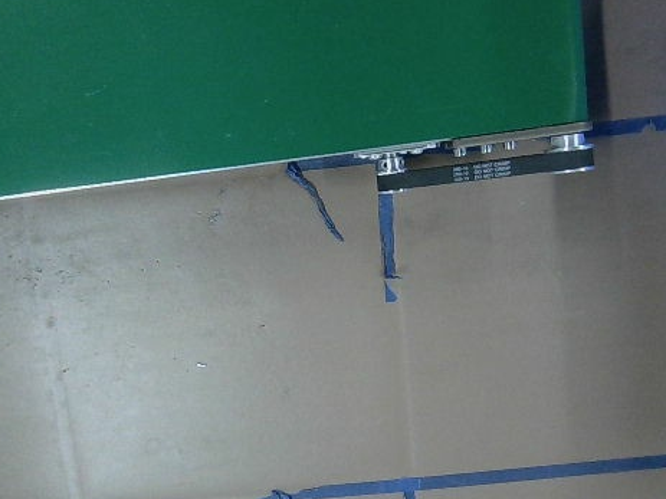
dist the surface at [509, 475] to the surface at [225, 153] = 30.9 cm
the surface at [225, 153] distance from viewpoint = 38.5 cm
range the surface at [10, 489] to the surface at [400, 202] = 35.8 cm
the surface at [74, 288] distance from viewpoint = 46.6 cm
direct distance the surface at [452, 442]–the surface at [2, 186] = 34.6 cm
depth to the surface at [452, 442] = 48.4 cm
the surface at [400, 202] distance to camera = 46.3 cm
